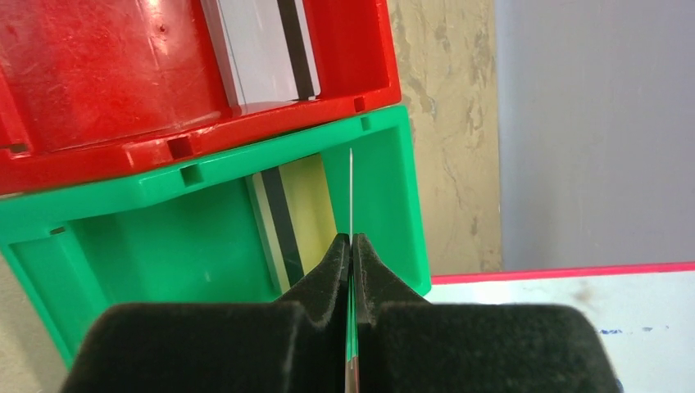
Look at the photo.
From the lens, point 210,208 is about 20.4 cm away.
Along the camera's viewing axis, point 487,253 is 45.4 cm out.
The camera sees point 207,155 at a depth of 12.8 cm.
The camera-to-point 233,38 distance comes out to 18.8 cm.
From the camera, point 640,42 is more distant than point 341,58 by 15.2 cm.
